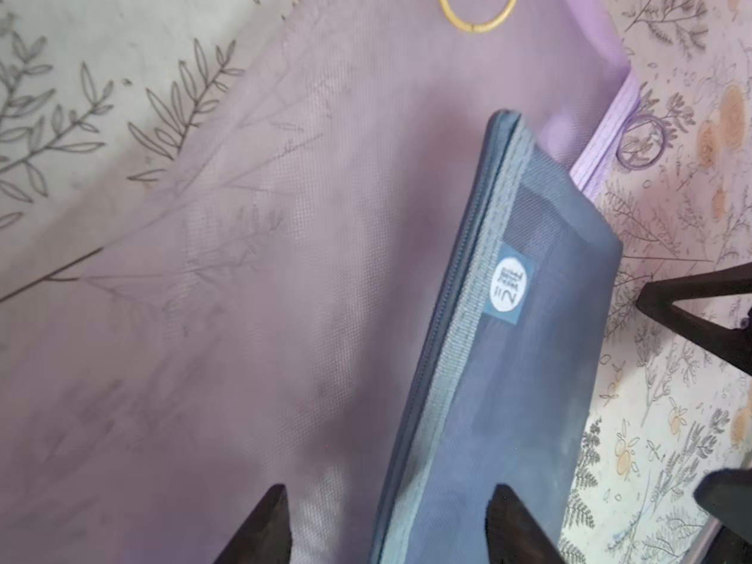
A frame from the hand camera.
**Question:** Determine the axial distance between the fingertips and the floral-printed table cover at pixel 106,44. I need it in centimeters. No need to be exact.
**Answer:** The floral-printed table cover at pixel 106,44: 4 cm.

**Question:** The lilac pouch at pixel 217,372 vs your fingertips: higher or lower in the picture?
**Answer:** The lilac pouch at pixel 217,372 is higher in the picture.

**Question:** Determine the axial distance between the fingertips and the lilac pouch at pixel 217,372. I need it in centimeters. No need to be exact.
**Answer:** The lilac pouch at pixel 217,372: 2 cm.

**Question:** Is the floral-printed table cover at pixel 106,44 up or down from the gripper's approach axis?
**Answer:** The gripper should go up.

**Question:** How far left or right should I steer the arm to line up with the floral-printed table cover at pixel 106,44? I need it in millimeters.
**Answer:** Close to 65 mm to the left.

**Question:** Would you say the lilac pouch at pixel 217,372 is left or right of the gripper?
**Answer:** My answer: left.

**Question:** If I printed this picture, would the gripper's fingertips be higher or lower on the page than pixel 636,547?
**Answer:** In the picture, the gripper's fingertips appear higher than pixel 636,547.

